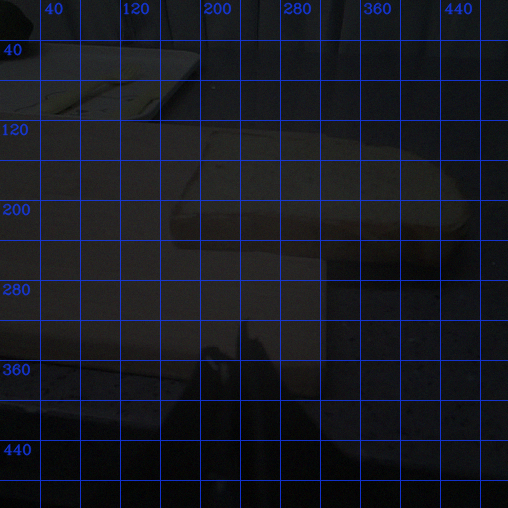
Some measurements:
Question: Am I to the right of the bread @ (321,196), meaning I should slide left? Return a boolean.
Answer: false

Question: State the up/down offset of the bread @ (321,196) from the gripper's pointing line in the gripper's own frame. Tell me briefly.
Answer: 0.1 centimetres up in the tool frame.

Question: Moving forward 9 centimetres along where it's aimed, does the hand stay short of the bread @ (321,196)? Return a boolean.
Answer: true

